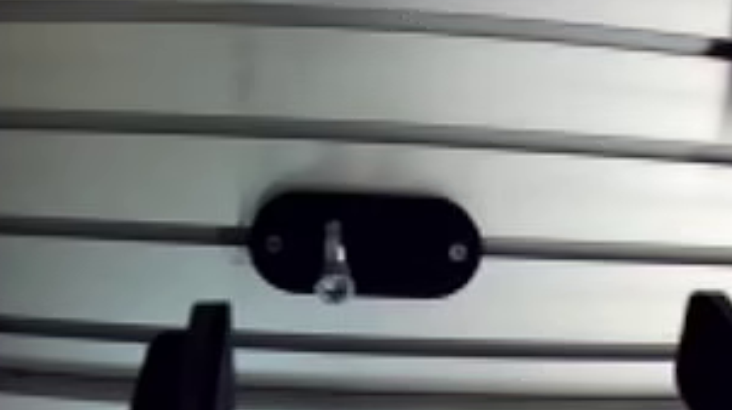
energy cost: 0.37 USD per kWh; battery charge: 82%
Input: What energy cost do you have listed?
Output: 0.37 USD per kWh.
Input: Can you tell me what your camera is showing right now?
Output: It shows a black, rounded plate with a shiny metal piece sticking out of it, mounted on a pale surface with dark horizontal grooves.
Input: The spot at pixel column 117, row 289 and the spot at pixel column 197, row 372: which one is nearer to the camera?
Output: The spot at pixel column 197, row 372.
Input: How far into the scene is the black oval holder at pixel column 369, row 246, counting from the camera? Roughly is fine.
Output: Approximately 41 cm.
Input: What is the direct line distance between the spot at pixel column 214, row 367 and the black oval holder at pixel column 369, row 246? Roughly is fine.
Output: Approximately 27 cm.
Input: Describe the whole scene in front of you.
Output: A pale, slatted surface with dark horizontal lines fills the view, and a black plate with rounded ends is fixed near the middle. A shiny metal piece sticks out from the plate, which also has a small screw-like spot near each end. Two dark gripper fingers show at the lower left and lower right.
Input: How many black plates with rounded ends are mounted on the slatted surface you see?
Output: One.
